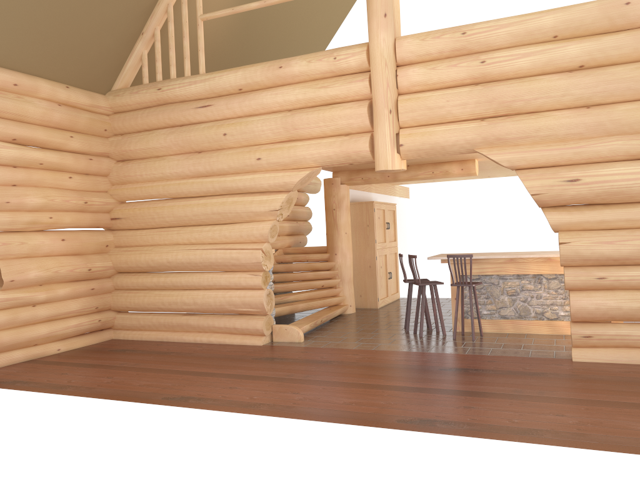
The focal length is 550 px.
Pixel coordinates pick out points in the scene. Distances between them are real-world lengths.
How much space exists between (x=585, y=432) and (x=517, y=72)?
4701 millimetres

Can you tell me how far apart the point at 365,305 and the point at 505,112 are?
244 inches

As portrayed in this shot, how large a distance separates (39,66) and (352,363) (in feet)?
21.7

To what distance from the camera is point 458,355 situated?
750 centimetres

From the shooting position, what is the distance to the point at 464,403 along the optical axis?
5.47 m

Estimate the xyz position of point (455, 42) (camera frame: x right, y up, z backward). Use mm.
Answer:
(1848, 2689, -7535)

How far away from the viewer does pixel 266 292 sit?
29.0ft

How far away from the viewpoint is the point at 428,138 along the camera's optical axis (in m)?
7.67

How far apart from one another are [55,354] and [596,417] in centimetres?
774

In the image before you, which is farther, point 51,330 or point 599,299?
point 51,330

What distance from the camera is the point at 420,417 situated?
201 inches

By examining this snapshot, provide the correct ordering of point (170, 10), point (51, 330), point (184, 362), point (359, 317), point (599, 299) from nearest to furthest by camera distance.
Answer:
point (599, 299) < point (184, 362) < point (51, 330) < point (170, 10) < point (359, 317)

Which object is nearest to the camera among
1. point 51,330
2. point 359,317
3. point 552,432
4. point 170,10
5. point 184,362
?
point 552,432

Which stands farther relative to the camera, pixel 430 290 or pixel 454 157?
pixel 454 157

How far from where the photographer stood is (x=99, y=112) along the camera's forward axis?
986cm

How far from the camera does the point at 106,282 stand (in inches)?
389

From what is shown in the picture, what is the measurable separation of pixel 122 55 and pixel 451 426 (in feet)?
27.3

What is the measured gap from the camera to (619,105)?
6.80 metres

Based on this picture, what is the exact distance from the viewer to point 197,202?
367 inches

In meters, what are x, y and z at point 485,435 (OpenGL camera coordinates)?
(1.38, -1.62, -4.61)

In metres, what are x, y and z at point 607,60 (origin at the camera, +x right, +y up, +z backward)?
(3.59, 2.23, -6.91)

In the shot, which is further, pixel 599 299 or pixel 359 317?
pixel 359 317

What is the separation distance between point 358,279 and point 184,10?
6.56m
